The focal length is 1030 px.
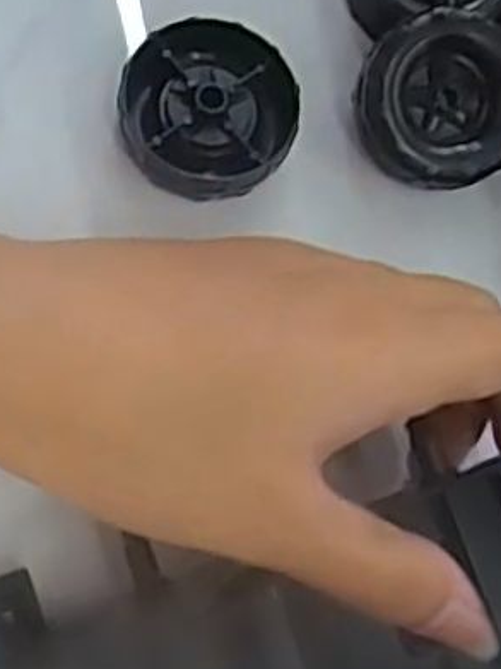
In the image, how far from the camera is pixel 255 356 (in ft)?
0.635

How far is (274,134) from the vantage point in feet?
0.900

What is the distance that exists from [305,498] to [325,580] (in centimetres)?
1.9

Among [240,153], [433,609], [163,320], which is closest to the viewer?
[163,320]

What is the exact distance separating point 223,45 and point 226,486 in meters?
0.131

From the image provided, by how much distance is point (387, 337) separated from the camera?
0.204 meters

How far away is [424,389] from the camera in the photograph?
0.211 m

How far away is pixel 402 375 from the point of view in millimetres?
206

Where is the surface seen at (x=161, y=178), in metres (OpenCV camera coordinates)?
(-0.023, -0.040, 0.268)

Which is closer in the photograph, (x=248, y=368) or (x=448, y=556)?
(x=248, y=368)

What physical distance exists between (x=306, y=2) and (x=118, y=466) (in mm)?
158

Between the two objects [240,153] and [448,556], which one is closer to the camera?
[448,556]

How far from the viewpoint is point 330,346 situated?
0.653 feet

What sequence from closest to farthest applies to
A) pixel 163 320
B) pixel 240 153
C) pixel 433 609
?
pixel 163 320
pixel 433 609
pixel 240 153

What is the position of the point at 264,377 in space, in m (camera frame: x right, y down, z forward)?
(0.002, 0.008, 0.194)

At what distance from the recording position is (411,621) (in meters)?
0.216

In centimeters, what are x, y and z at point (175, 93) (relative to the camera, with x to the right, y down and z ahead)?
(-2.0, -6.3, 27.0)

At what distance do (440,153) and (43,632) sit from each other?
0.155m

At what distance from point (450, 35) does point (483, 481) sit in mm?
121

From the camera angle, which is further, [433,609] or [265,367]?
[433,609]

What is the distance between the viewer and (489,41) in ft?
0.889

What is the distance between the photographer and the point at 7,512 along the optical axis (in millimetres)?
236
